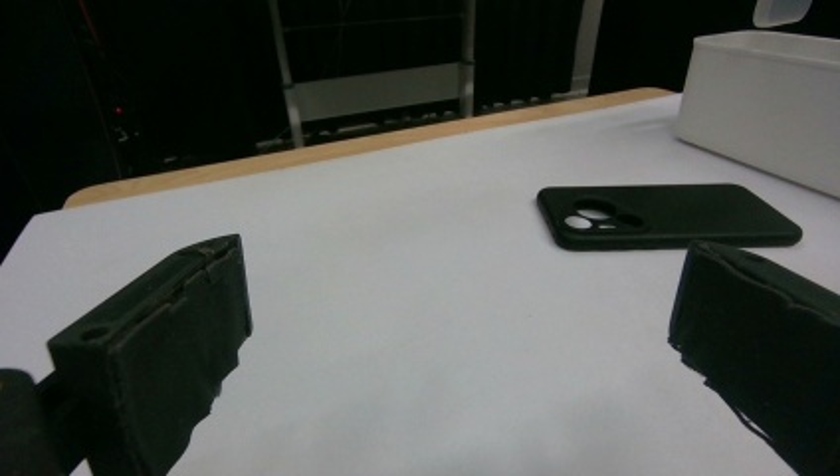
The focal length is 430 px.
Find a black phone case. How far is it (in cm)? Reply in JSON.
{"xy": [630, 217], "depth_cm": 30.2}
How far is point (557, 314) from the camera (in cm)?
23.7
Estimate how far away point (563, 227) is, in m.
0.292
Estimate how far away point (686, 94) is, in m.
0.418
